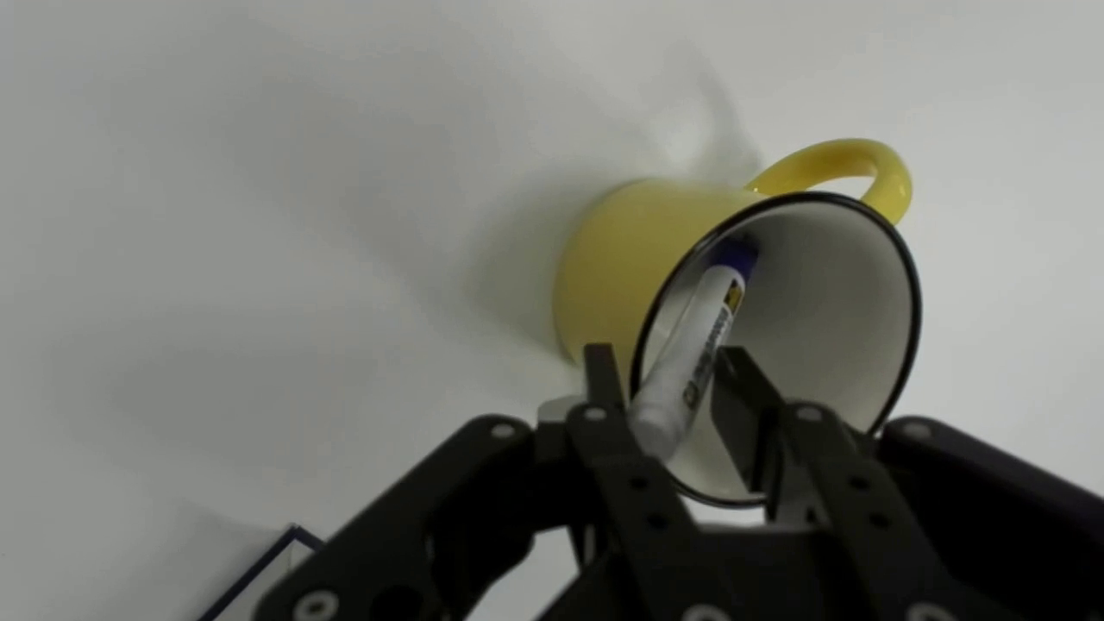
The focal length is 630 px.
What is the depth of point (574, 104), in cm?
22.5
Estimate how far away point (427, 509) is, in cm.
9.8
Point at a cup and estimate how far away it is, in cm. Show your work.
Location: (825, 326)
Edge pixels: (569, 241), (919, 294)
Apparent size = √((919 − 569)² + (294 − 241)²) = 354 px
Actual size ≈ 11.4 cm
Distance = focal length × actual size / apparent size = 630 × 11.4 / 354 = 20.3 cm
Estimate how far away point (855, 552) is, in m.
0.082
